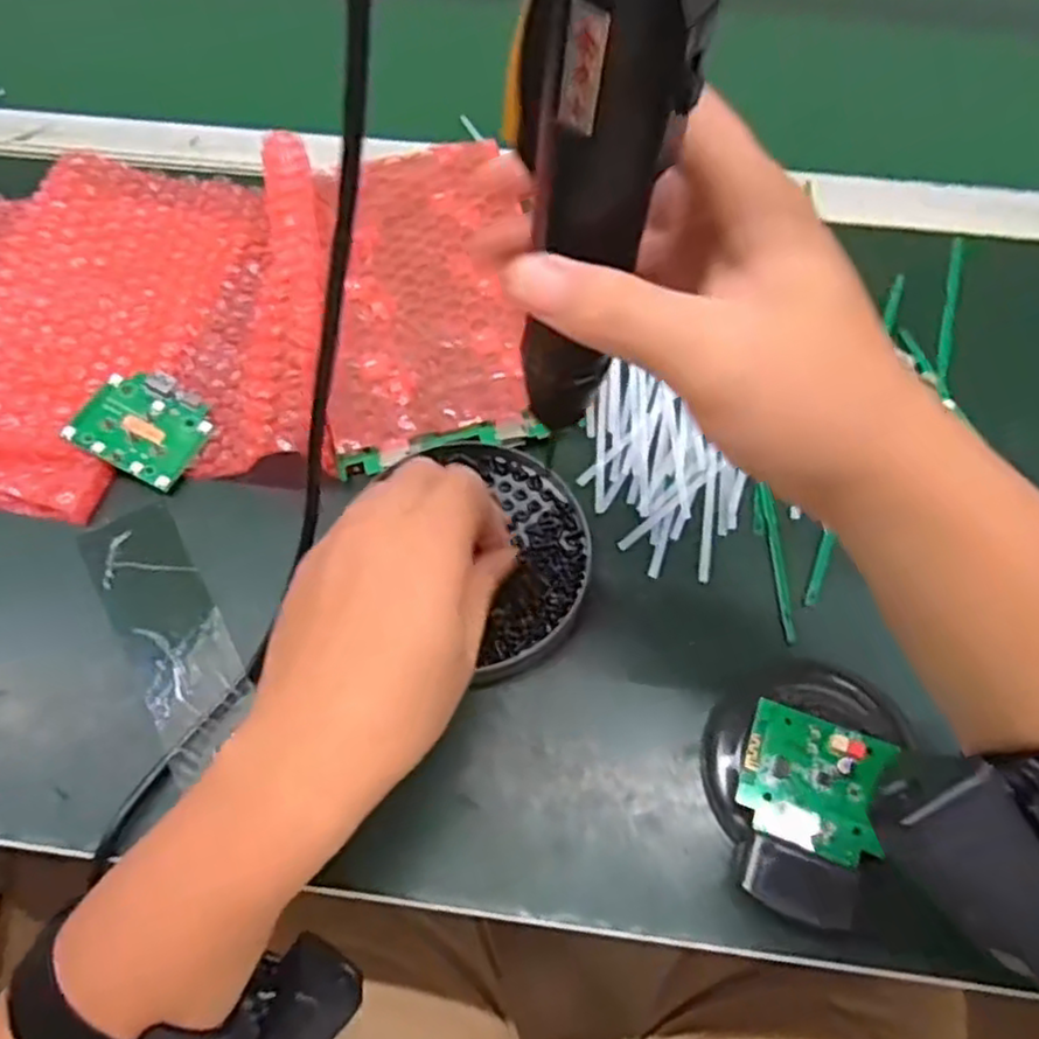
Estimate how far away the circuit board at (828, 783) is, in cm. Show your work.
Edges: (734, 798), (883, 852)
Physical size ≈ 6.4 cm
Size in pixels = √((883 - 734)² + (852 - 798)²) = 158 px
Focal length ≈ 820 px
Depth = focal length × physical size / size in pixels = 820 × 6.4 / 158 = 33.2 cm
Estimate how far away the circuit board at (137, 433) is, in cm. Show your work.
Edges: (93, 394), (196, 460)
Physical size ≈ 6.2 cm
Size in pixels = √((196 - 93)² + (460 - 394)²) = 122 px
Depth = focal length × physical size / size in pixels = 820 × 6.2 / 122 = 41.7 cm
